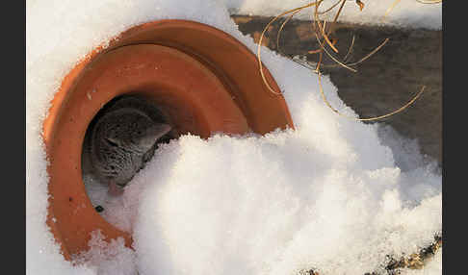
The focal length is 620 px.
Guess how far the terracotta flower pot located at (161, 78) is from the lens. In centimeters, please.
83.5 centimeters

